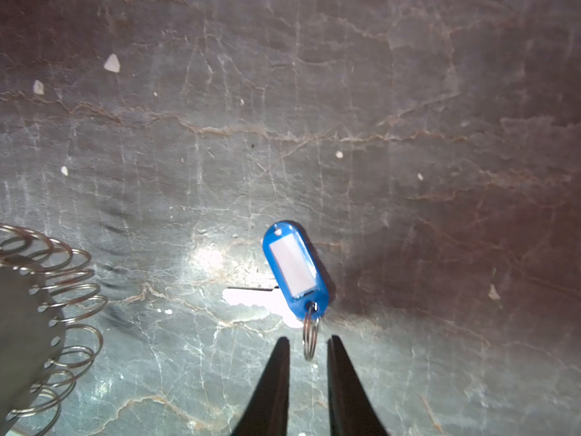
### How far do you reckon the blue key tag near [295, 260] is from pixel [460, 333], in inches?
roughly 3.4 in

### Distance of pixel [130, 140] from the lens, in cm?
roughly 13.6 cm

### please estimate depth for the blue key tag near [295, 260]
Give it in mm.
roughly 124 mm

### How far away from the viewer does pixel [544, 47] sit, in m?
roughly 0.093 m

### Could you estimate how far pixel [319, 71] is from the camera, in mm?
roughly 112 mm

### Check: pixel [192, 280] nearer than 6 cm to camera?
no

